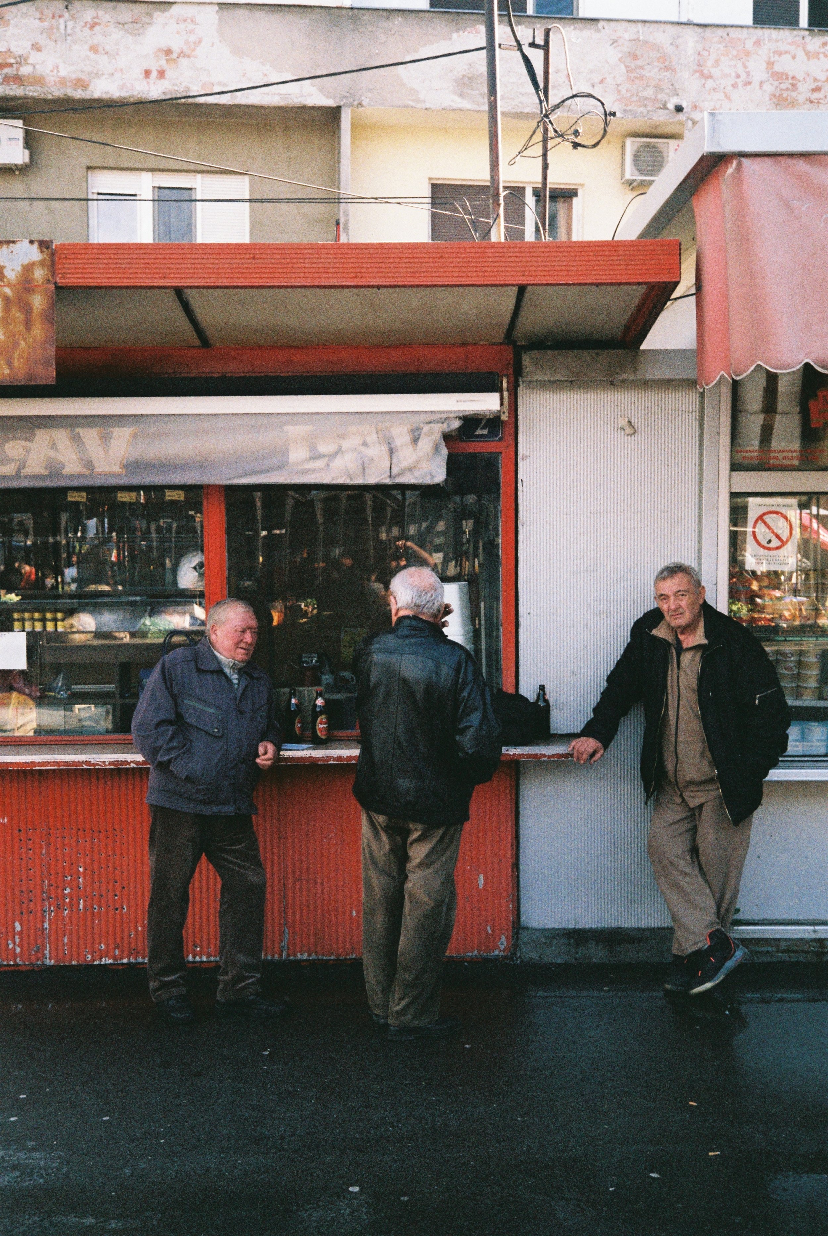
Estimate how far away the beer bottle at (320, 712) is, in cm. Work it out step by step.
Endpoints: (319, 687), (319, 744)
Real span ≈ 28.5 cm
Span in the image = 744 - 687 = 57 px
Focal length ≈ 960 px
Depth = focal length × real span / span in the image = 960 × 28.5 / 57 = 480.0 cm
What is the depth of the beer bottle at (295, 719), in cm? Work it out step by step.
Endpoints: (295, 689), (294, 743)
Real span ≈ 27.3 cm
Span in the image = √((295 - 294)² + (743 - 689)²) = 54 px
Depth = focal length × real span / span in the image = 960 × 27.3 / 54 = 485.3 cm
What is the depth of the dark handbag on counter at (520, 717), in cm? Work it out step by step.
Endpoints: (492, 708), (549, 708)
Real span ≈ 27.5 cm
Span in the image = 549 - 492 = 57 px
Depth = focal length × real span / span in the image = 960 × 27.5 / 57 = 463.2 cm
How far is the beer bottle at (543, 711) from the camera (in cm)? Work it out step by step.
Endpoints: (540, 683), (545, 739)
Real span ≈ 27.9 cm
Span in the image = √((545 - 540)² + (739 - 683)²) = 56 px
Depth = focal length × real span / span in the image = 960 × 27.9 / 56 = 478.3 cm
